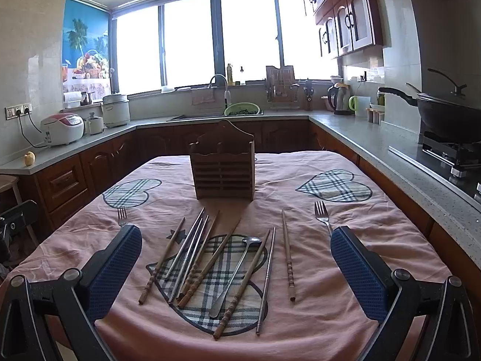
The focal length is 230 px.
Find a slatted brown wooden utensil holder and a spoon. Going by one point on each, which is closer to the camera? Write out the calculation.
Slatted brown wooden utensil holder: pixel (223, 154), depth ≈ 48.9 cm
Spoon: pixel (251, 241), depth ≈ 35.2 cm
Depths: 35.2 < 48.9
Answer: spoon
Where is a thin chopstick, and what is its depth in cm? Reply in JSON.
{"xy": [229, 312], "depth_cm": 22.5}
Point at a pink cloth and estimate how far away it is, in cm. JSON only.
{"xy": [308, 342], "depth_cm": 17.3}
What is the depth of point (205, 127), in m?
1.846
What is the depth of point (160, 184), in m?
0.619
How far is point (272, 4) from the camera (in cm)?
200.9
